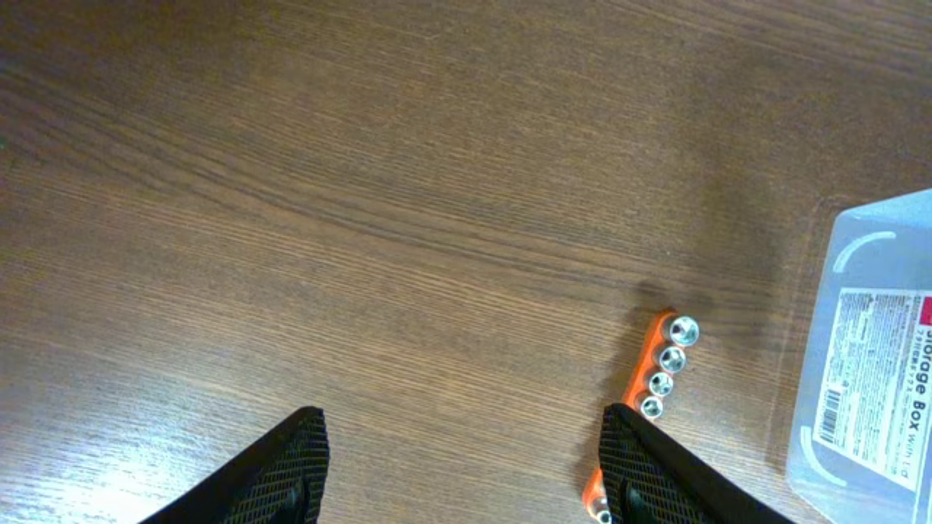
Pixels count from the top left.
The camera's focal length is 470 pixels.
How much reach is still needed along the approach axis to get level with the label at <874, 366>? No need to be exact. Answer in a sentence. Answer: The label at <874, 366> lies ahead of the gripper tips, along the gripper axis, by 0.09 metres.
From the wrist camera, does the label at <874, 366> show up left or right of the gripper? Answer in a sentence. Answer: Compared with the jaws, the label at <874, 366> is off to the right.
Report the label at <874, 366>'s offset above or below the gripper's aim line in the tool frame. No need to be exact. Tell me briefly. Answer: It's 0.05 metres down.
